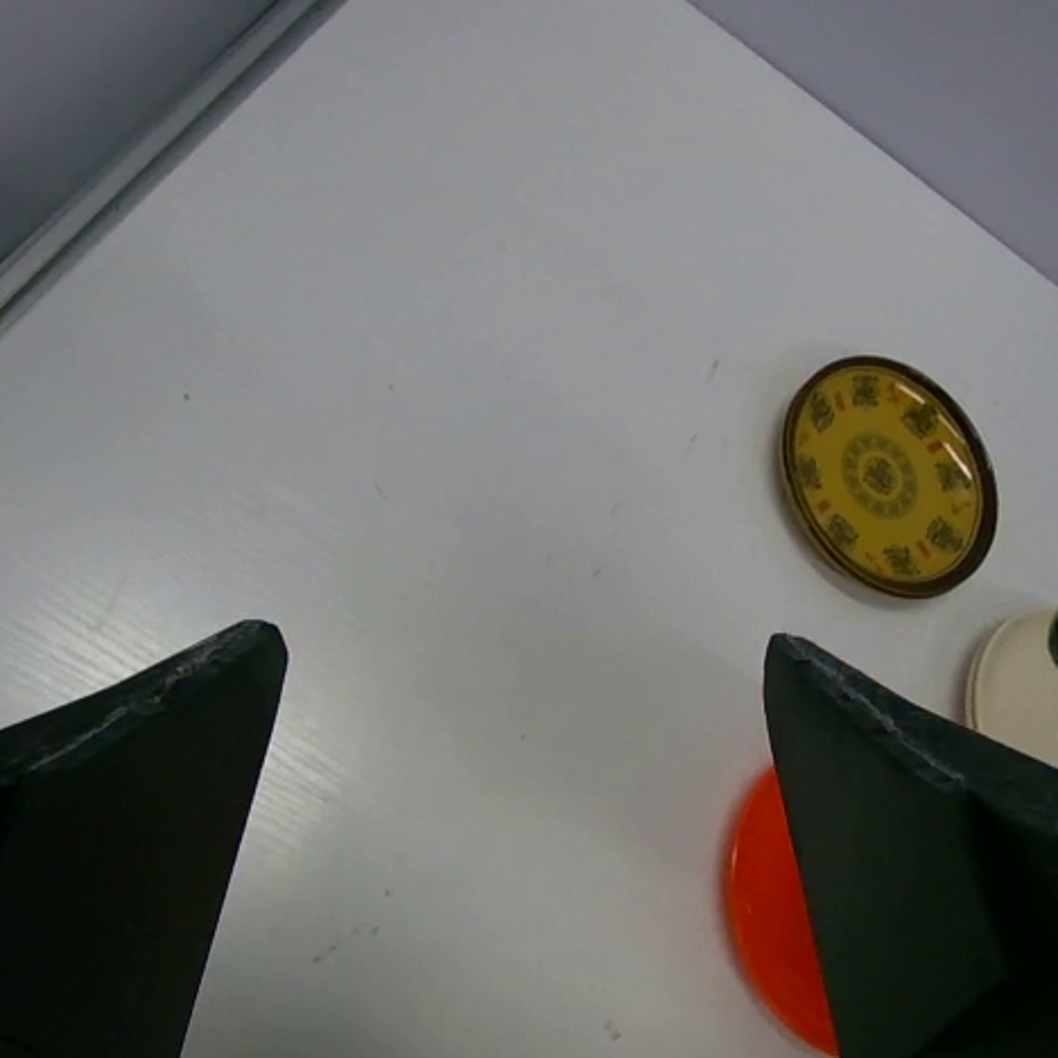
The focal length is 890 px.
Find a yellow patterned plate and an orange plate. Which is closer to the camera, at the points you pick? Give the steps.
Yellow patterned plate: at (882, 457), depth ≈ 53.9 cm
Orange plate: at (767, 916), depth ≈ 42.3 cm
Compare the depths: 42.3 < 53.9
Answer: orange plate
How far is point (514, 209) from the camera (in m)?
0.509
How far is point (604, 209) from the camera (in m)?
0.534
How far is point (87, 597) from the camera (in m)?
0.367
